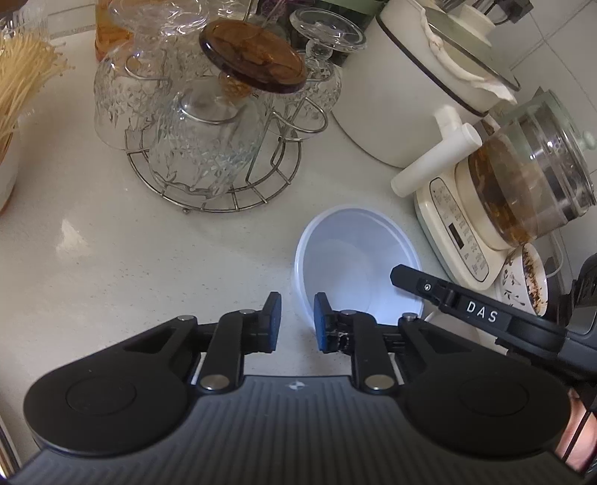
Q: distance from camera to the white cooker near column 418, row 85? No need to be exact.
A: ~218 millimeters
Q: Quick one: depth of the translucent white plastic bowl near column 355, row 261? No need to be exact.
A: ~227 millimeters
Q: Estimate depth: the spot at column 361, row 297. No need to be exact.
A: ~221 millimeters
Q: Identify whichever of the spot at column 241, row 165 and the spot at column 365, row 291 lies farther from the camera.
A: the spot at column 365, row 291
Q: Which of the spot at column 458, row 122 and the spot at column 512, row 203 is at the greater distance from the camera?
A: the spot at column 512, row 203
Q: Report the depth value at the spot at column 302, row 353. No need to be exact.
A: ~206 millimeters
